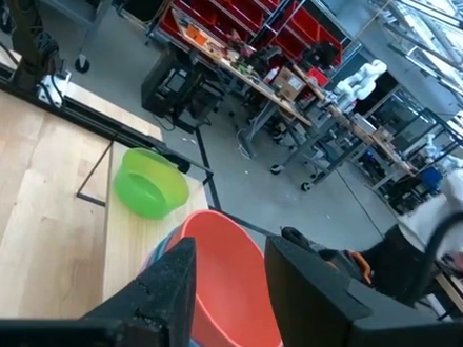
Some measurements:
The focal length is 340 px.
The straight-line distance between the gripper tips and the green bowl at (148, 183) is 0.422 metres.
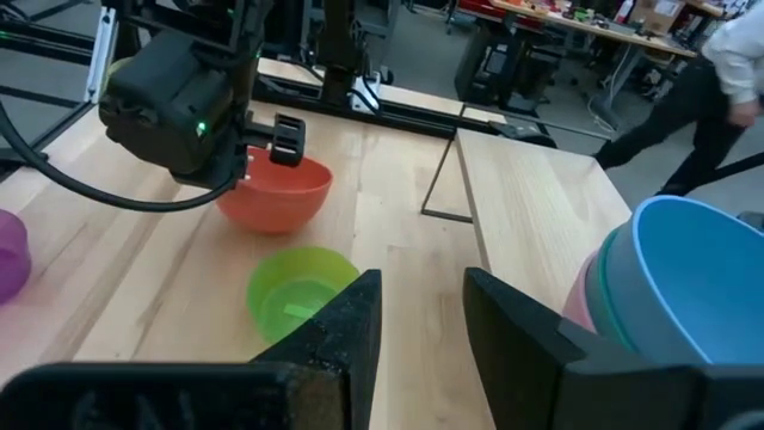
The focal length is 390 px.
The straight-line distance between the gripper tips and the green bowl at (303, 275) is 0.347 metres.
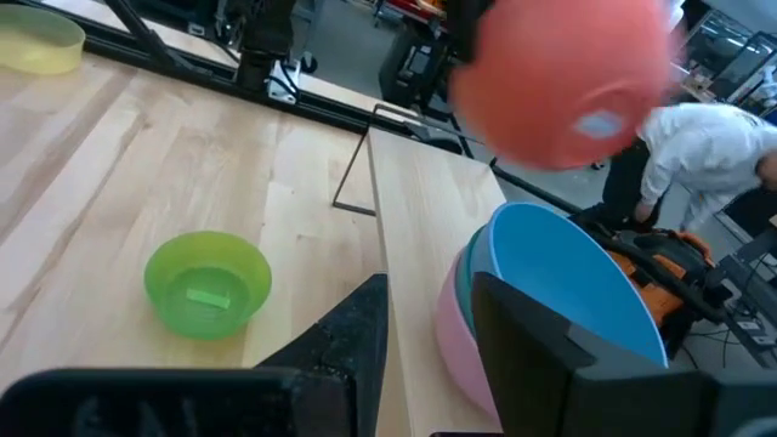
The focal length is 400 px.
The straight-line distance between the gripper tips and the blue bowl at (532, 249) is 0.234 metres.
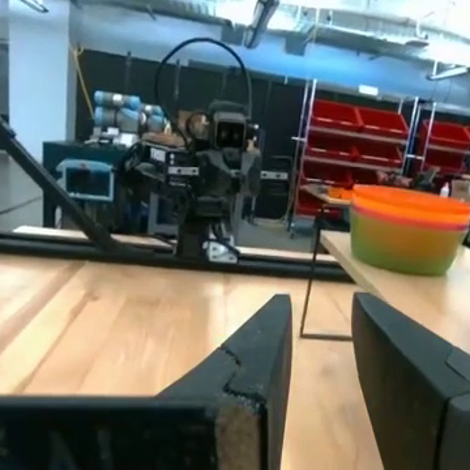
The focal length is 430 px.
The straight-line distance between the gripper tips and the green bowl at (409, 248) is 0.298 metres.
